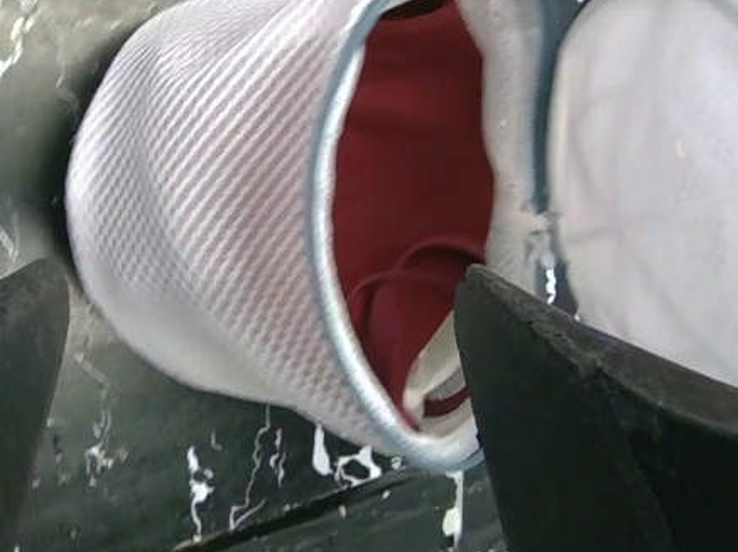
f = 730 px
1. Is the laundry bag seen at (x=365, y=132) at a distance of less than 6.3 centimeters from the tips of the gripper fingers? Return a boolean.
false
